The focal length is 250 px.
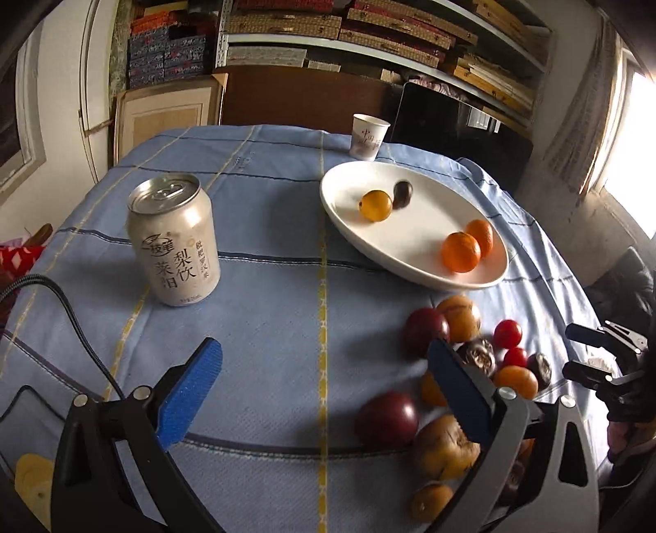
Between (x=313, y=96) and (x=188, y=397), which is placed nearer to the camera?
(x=188, y=397)

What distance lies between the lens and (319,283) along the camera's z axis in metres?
0.22

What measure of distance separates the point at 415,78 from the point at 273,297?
143.9cm

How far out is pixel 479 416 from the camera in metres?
0.06

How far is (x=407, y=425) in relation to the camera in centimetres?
12.0

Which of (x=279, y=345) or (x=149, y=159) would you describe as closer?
(x=279, y=345)

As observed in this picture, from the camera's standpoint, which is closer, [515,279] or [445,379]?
[445,379]

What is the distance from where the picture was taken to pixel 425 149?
1129 millimetres

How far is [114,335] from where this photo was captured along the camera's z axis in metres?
0.14

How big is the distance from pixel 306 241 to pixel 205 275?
0.11 metres

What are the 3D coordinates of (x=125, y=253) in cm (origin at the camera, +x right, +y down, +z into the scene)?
(-20.5, -1.7, 20.1)

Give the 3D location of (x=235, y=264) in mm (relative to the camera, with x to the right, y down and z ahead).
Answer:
(-82, -6, 221)

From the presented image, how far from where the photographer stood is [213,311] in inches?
7.25

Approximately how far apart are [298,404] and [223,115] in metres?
1.31

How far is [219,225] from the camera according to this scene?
25.4 centimetres

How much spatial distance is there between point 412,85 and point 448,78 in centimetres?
29.8

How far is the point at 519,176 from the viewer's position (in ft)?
3.87

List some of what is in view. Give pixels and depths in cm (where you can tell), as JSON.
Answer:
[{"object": "small yellow-orange fruit", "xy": [375, 205], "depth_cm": 27.4}, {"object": "paper cup", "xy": [368, 136], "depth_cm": 41.9}, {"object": "white drink can", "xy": [174, 242], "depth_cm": 13.5}, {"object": "white plate", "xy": [414, 263]}, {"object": "black cable", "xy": [70, 312]}, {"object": "dark round fruit", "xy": [402, 194], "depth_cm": 31.4}]
